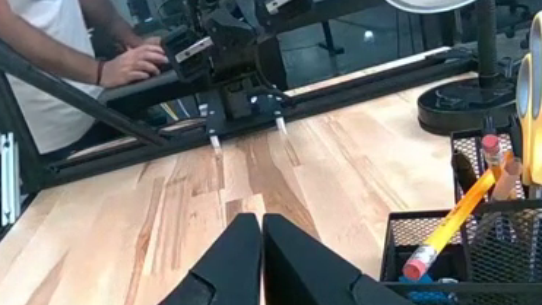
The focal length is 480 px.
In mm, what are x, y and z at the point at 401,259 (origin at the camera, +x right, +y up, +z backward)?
(94, -78, -360)

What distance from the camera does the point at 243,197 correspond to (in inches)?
21.43

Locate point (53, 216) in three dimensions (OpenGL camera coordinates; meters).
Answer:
(-0.300, -0.089, -0.627)

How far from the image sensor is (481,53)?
59.3cm

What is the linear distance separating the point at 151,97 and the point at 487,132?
799 millimetres

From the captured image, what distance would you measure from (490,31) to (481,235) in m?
0.38

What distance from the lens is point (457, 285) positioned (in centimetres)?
26.8

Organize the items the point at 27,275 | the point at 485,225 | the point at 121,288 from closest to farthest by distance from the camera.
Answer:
the point at 485,225
the point at 121,288
the point at 27,275

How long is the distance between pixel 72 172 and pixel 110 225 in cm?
22.7

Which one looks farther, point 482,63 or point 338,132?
point 338,132

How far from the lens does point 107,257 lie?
1.608 ft

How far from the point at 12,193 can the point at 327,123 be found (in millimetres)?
476

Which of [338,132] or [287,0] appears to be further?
[338,132]

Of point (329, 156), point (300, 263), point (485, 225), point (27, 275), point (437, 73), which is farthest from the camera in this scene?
point (437, 73)

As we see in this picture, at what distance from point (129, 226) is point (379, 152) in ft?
1.00

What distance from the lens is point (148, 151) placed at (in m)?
0.74

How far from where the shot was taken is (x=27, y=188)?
28.87 inches

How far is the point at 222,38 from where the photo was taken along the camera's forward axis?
1.846ft

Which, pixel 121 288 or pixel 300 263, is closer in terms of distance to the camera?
pixel 300 263

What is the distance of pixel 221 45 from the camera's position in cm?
56.8

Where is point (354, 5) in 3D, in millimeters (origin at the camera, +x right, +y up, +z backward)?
(176, 318, -1045)

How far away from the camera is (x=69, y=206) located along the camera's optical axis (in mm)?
646

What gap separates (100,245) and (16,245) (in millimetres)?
135
